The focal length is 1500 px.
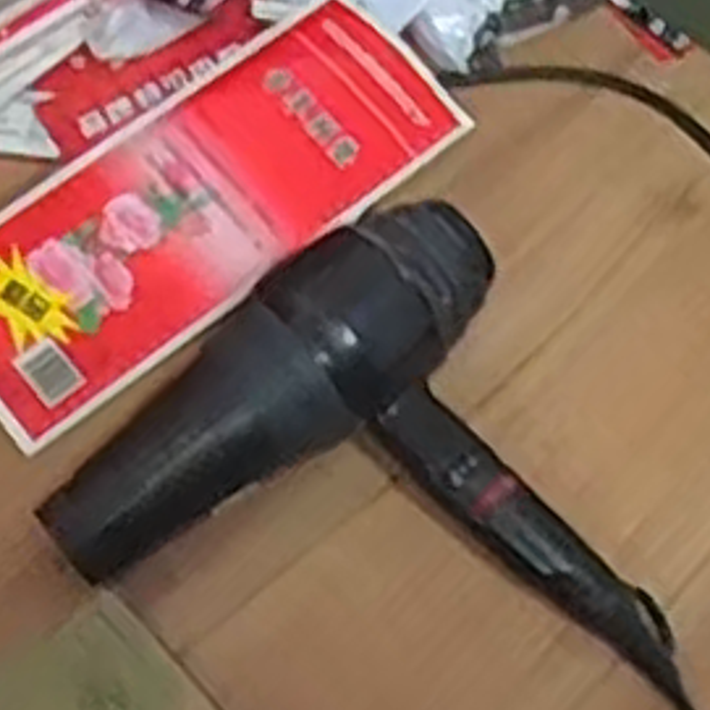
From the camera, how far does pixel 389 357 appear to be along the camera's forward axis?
680 millimetres

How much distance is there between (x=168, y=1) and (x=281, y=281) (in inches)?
8.46

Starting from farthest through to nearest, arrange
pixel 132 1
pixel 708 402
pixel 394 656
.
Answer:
pixel 132 1
pixel 708 402
pixel 394 656

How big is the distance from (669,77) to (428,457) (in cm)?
30.0

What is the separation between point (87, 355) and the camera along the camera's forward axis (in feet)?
2.446

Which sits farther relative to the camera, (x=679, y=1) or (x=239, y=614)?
(x=679, y=1)

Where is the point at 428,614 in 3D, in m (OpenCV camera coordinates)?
(0.033, 0.119, 0.687)

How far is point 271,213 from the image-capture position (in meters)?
0.789

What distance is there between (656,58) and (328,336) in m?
0.308

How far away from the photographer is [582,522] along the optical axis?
0.726m

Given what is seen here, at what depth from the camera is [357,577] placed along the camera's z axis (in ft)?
2.277

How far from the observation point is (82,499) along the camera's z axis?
66.3 centimetres

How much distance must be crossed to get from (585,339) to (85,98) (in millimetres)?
311

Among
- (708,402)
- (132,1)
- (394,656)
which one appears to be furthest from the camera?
(132,1)

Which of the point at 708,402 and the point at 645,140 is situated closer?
the point at 708,402

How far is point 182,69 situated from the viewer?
84.2cm

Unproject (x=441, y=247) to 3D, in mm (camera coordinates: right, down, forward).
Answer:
(40, -50, 696)

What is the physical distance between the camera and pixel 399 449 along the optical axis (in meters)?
0.694

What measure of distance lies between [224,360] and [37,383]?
0.115 metres

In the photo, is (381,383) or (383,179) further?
(383,179)

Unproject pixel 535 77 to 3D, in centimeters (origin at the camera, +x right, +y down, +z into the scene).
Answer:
(10.1, -15.6, 84.9)

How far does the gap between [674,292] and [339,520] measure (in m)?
0.210

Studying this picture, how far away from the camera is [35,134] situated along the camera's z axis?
0.824 metres
